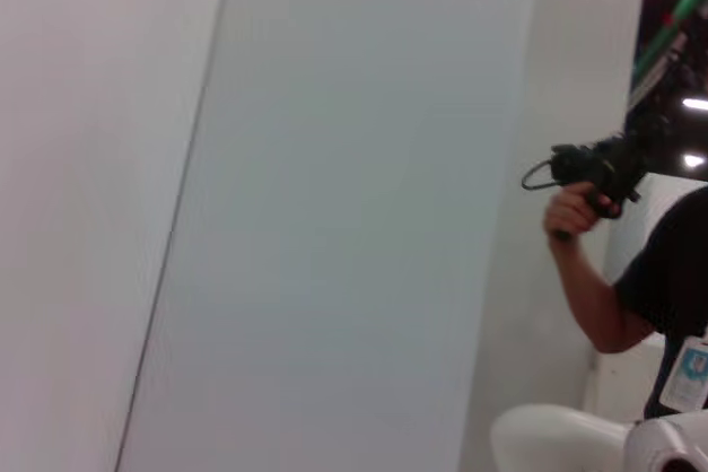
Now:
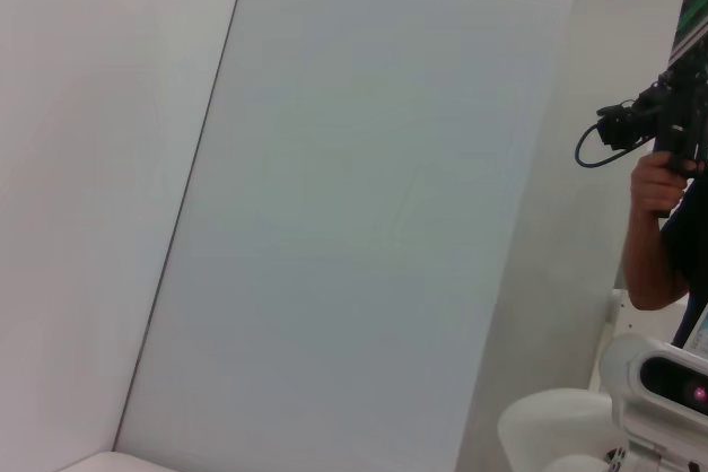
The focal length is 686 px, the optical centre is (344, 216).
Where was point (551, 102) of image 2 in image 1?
[517, 155]
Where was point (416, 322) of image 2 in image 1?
[397, 388]
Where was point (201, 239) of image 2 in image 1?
[179, 318]
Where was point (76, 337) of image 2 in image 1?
[56, 428]
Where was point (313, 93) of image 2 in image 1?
[283, 168]
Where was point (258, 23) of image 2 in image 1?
[226, 104]
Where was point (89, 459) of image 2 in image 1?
out of view
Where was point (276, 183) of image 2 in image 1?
[251, 257]
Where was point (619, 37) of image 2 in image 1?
[577, 90]
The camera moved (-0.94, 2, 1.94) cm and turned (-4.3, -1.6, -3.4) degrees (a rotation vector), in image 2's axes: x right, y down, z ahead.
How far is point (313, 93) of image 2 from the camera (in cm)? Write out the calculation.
In image 1: (283, 168)
Lens distortion: small
Without the rotation = (283, 168) rotated by (4.3, 1.6, 3.4) degrees = (306, 113)
Parallax in y = 113 − 93 = 20 px
Pixels from centre = 113 − 216 = -103 px
Depth = (focal length × move down − pixels from centre × move ahead) ÷ parallax = (686 × 2 − (-103) × 1.94) ÷ 20 = (1372 − (-199.82)) ÷ 20 = 1571.82 ÷ 20 = 78.6 cm
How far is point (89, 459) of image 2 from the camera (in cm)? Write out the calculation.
In image 1: out of view, so can't triangulate
Estimated depth ≈ 76.1 cm
